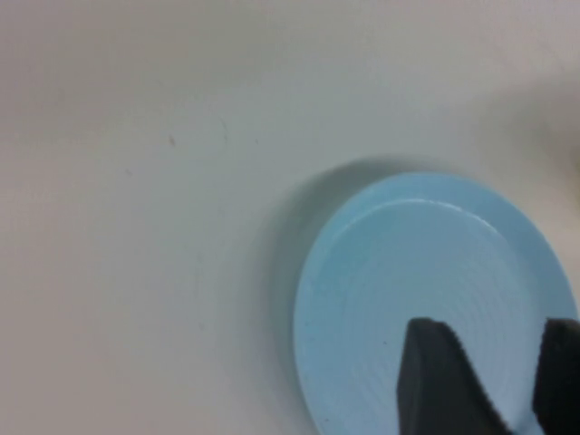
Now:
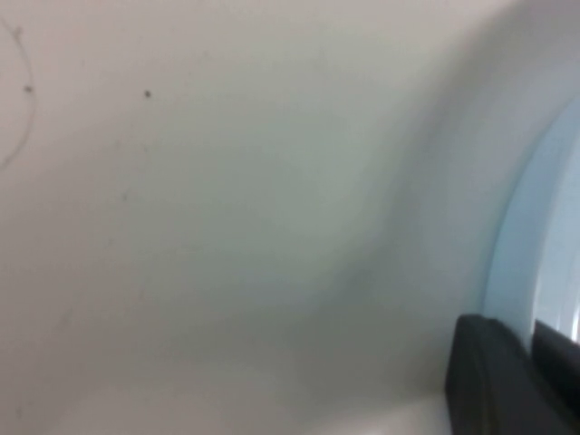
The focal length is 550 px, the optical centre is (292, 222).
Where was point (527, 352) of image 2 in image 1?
on the gripper
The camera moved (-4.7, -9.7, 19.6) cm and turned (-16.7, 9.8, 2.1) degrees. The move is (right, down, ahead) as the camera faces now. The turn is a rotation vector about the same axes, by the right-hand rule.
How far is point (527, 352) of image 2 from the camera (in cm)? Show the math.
In image 1: it moves with the camera, so can't triangulate
Estimated depth ≈ 10.1 cm
